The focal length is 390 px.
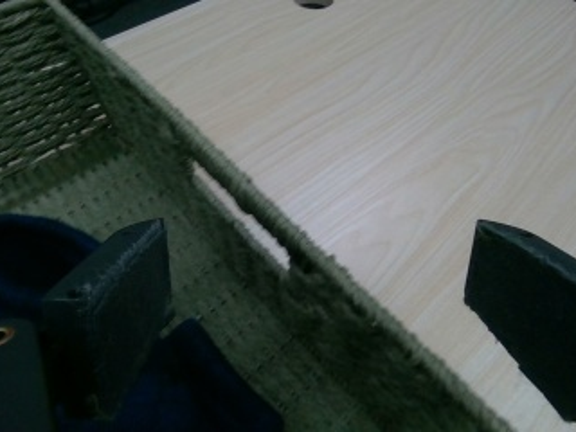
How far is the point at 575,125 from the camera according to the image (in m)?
0.37

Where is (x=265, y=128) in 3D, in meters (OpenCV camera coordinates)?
(-0.020, -0.077, 0.347)

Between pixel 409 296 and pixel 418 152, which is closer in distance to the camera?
pixel 409 296

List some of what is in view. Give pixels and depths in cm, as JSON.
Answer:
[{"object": "navy cloth", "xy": [0, 245], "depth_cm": 16.4}, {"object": "basket wall", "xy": [263, 224], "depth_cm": 15.9}]

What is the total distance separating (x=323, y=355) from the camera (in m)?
0.21

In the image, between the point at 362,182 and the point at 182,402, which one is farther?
the point at 362,182

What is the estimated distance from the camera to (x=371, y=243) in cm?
28.5

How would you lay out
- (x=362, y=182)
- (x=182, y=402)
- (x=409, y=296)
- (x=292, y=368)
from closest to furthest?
(x=182, y=402)
(x=292, y=368)
(x=409, y=296)
(x=362, y=182)

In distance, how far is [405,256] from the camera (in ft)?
0.92

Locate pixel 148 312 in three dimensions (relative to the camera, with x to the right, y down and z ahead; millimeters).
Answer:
(-30, 21, 84)

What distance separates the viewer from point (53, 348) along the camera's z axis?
0.211ft

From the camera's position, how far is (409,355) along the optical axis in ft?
0.41

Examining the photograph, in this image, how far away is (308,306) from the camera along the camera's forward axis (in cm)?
18.0

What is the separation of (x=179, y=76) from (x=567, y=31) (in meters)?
0.45

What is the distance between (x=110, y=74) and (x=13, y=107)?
0.345 feet

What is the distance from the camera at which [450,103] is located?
37.4 cm

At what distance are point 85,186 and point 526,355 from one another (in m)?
0.30

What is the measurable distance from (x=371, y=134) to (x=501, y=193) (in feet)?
0.38
